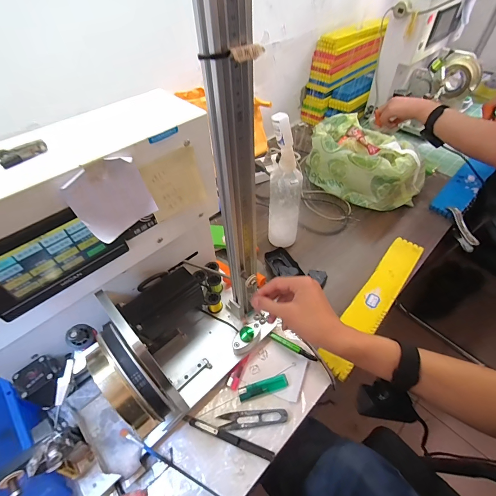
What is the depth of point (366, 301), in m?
0.53
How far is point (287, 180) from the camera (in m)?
0.52
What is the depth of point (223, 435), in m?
0.41
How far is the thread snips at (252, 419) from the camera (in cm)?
42.4
